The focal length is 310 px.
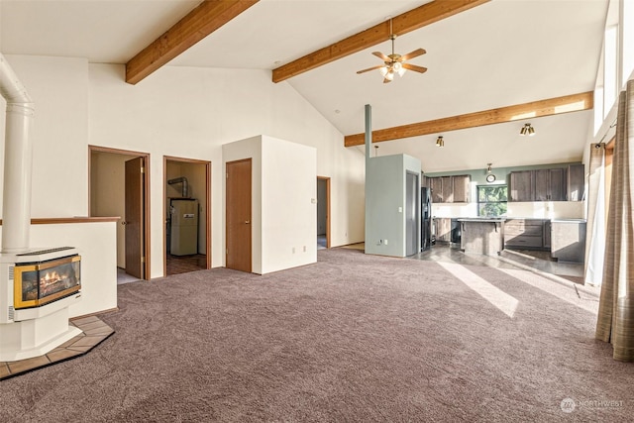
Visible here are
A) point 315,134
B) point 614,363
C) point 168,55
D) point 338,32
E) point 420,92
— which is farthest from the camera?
point 315,134

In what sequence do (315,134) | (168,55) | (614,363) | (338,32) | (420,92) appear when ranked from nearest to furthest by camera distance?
(614,363), (168,55), (338,32), (420,92), (315,134)

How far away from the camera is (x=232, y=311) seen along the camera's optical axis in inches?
133

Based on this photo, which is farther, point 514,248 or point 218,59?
point 514,248

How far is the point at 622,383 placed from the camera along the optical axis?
6.54 feet

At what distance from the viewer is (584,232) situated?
246 inches

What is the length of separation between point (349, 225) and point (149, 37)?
6.96 m

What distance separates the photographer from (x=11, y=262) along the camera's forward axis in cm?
229

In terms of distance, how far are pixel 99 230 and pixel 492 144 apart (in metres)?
9.08

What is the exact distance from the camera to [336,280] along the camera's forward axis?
4.80 m

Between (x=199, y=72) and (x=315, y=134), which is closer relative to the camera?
(x=199, y=72)

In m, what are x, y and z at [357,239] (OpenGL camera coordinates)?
(1.29, -0.89, -9.87)

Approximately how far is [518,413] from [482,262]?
5.32 metres

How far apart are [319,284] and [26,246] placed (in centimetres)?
327

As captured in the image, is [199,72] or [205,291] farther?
[199,72]

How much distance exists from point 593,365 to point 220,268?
205 inches

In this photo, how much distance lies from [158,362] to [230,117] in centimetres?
487

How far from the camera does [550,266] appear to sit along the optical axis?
585 centimetres

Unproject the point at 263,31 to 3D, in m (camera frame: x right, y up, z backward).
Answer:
(-0.83, 2.77, -4.71)

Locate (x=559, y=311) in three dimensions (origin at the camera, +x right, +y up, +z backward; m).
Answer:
(2.66, -1.10, -3.36)

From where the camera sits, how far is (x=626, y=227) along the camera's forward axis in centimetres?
240

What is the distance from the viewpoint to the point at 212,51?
4938mm

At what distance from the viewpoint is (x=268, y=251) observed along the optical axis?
5.36m
